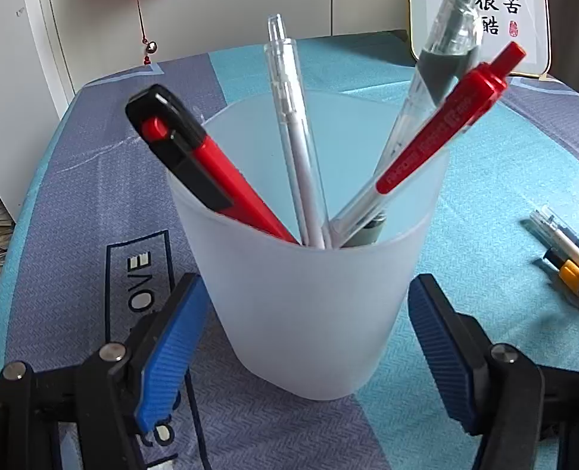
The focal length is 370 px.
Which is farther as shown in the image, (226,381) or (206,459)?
(226,381)

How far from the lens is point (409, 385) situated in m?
0.136

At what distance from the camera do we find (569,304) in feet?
0.485

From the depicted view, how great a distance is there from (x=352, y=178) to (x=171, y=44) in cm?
58.5

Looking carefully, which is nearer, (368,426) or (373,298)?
(373,298)

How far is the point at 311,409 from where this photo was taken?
133 millimetres

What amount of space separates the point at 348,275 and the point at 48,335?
6.39 inches

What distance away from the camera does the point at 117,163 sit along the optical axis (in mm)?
253

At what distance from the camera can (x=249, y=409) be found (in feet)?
0.438

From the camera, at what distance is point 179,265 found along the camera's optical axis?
18.6 centimetres

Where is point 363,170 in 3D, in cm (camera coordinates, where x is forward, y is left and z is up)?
(12.4, -2.6, 2.2)

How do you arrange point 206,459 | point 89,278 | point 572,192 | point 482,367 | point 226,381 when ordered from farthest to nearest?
point 572,192
point 89,278
point 226,381
point 206,459
point 482,367

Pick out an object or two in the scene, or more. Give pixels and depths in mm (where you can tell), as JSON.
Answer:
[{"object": "red pen", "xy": [442, 125], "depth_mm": 76}, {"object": "frosted plastic cup", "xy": [311, 292], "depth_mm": 82}, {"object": "clear pen", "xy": [293, 131]}, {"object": "red utility knife", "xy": [204, 167], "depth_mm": 83}, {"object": "grey pen", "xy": [442, 78], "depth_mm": 78}]

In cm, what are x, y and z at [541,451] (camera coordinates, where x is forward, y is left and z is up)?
(10.4, -9.9, -9.5)

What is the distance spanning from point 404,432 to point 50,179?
0.287m

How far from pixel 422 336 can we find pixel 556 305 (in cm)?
10.5

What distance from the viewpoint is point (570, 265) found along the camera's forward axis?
15.2cm

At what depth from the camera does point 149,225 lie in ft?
0.679
